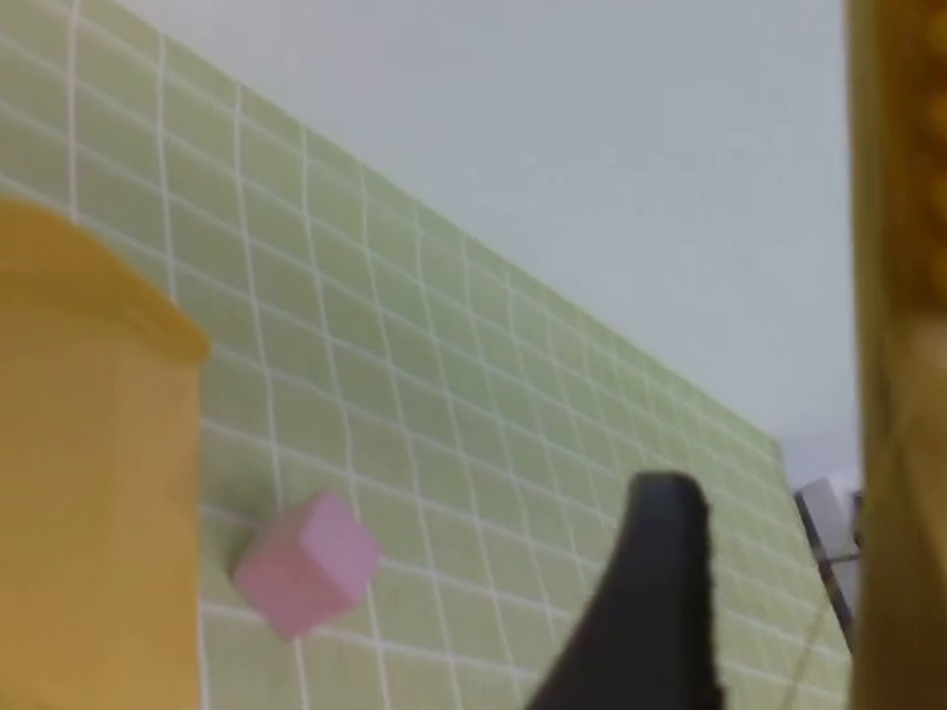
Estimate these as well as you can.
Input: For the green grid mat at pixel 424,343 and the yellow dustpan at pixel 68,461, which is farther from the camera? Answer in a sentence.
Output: Of the green grid mat at pixel 424,343 and the yellow dustpan at pixel 68,461, the one with the larger depth is the green grid mat.
